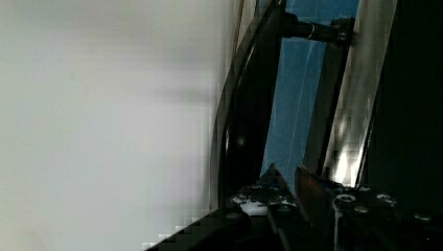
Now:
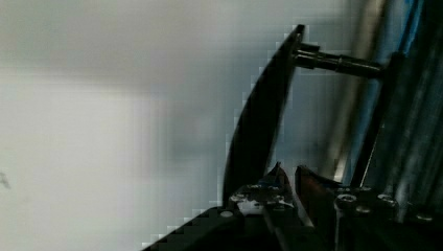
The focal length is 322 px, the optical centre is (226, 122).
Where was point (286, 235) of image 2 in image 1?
on the gripper
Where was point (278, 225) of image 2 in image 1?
on the gripper
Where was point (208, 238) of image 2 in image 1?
on the gripper
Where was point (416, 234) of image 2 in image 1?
on the gripper
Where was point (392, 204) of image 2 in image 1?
on the gripper
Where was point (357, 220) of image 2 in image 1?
on the gripper
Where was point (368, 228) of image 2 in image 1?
on the gripper
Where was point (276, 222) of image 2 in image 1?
on the gripper
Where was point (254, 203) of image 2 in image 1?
on the gripper
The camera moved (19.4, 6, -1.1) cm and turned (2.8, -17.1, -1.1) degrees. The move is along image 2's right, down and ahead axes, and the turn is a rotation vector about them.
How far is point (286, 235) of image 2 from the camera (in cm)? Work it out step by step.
In image 1: it moves with the camera, so can't triangulate
Depth ≈ 8.9 cm
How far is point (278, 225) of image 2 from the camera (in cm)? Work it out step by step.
In image 1: it moves with the camera, so can't triangulate
Depth ≈ 9.7 cm
